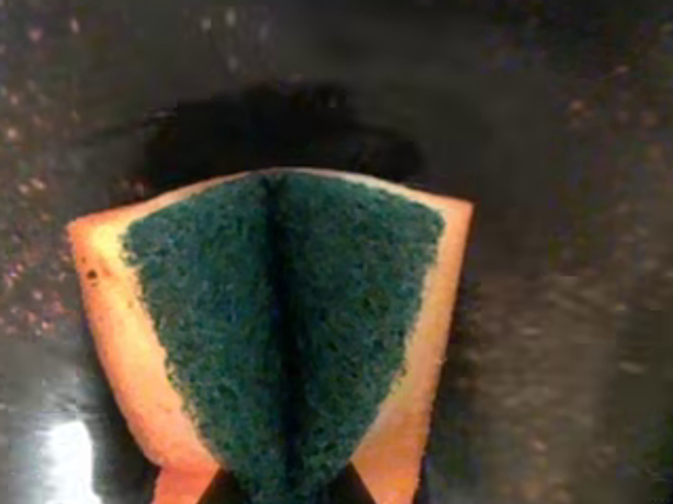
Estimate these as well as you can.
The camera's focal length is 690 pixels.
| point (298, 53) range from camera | 0.111 meters |
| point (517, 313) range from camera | 0.120 meters |
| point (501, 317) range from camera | 0.119 meters |
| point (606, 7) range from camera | 0.115 meters |
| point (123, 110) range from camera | 0.109 meters |
